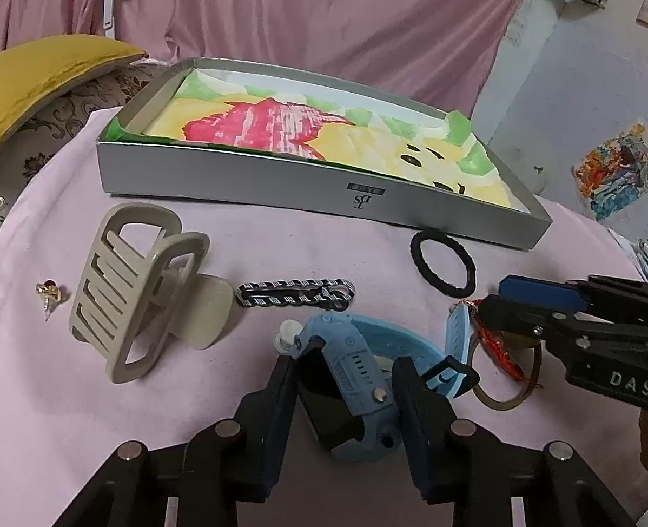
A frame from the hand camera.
Depth ordering question: pixel (275, 490) in front of pixel (367, 337) relative to the camera? Answer in JSON.
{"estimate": true}
Need depth of pixel (296, 90) from the camera. (Unit: inches) Answer in JSON.
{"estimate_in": 14.3}
So how far away from us is pixel (603, 107) in this picture? (Unit: inches) Answer in JSON.
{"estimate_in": 30.5}
How much extra depth does pixel (547, 101) have over pixel (490, 360)? (Unit: inches) Answer in JSON.
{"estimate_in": 34.7}
Need depth of pixel (518, 290) from the camera. (Unit: inches) Answer in JSON.
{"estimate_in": 7.1}
